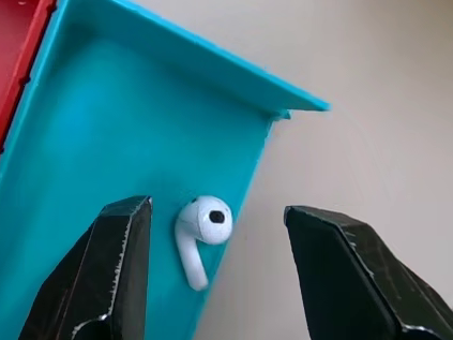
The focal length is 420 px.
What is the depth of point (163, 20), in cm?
9.7
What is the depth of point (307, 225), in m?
0.094
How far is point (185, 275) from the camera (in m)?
0.136
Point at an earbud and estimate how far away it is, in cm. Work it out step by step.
Pixel: (204, 221)
Edge pixels: (184, 268), (217, 197)
Span in pixels = √((217 − 184)² + (268 − 197)²) = 78 px
True span ≈ 2.5 cm
Distance from the camera = focal length × true span ÷ span in pixels = 420 × 2.5 ÷ 78 = 13.5 cm
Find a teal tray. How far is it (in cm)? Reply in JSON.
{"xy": [135, 107], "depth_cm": 12.8}
